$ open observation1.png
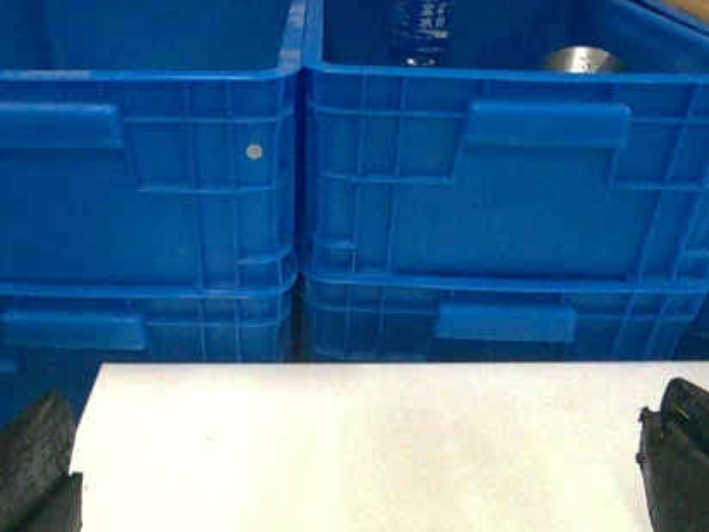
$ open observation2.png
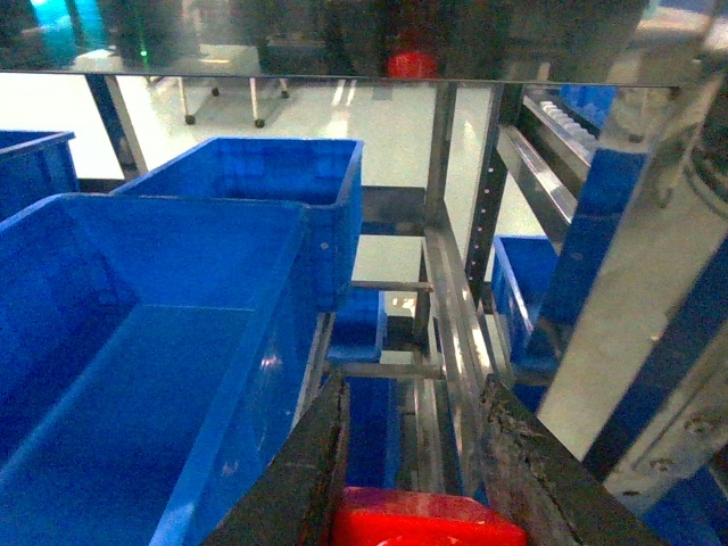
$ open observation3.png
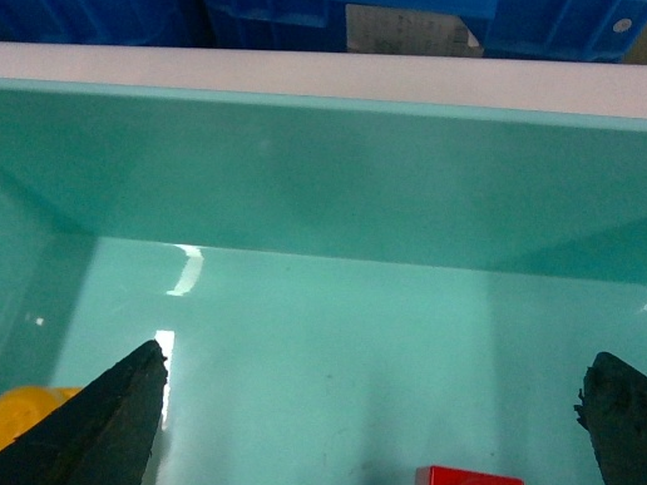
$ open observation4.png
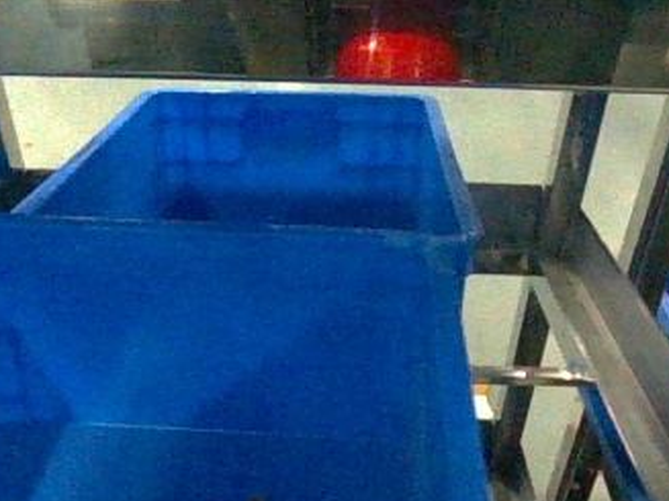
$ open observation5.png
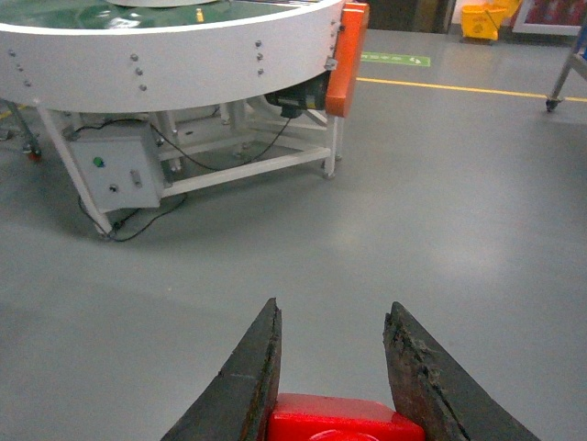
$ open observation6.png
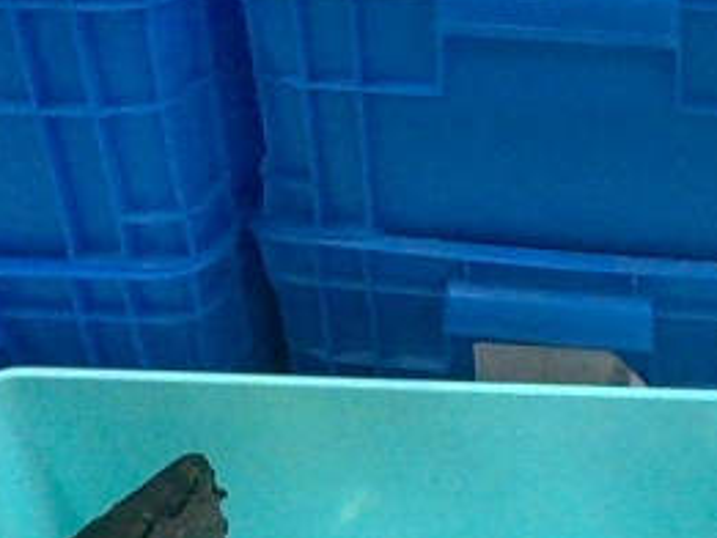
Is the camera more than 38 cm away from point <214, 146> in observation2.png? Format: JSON {"result": true}
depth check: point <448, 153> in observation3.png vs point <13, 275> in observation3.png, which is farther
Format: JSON {"result": "point <13, 275> in observation3.png"}
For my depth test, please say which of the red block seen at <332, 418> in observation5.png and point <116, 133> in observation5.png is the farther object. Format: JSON {"result": "point <116, 133> in observation5.png"}
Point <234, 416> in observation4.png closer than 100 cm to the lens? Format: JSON {"result": true}
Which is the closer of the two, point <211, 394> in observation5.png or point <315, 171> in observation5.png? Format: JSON {"result": "point <211, 394> in observation5.png"}
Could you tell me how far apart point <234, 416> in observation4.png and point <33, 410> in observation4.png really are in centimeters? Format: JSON {"result_cm": 14.6}
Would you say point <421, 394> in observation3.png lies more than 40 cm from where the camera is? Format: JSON {"result": false}
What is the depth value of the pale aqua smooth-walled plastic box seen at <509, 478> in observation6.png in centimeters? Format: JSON {"result_cm": 37.5}
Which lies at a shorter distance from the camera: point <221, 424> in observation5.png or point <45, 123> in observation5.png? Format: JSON {"result": "point <221, 424> in observation5.png"}
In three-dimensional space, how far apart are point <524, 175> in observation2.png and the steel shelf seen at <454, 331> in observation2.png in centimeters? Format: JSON {"result_cm": 25.0}
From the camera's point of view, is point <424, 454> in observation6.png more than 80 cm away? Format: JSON {"result": false}
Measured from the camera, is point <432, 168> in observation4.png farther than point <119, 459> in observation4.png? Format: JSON {"result": true}
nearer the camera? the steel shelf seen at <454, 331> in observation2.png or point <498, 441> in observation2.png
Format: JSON {"result": "point <498, 441> in observation2.png"}
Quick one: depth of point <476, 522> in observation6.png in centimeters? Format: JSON {"result_cm": 38.6}
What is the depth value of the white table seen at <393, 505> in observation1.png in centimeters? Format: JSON {"result_cm": 40.1}
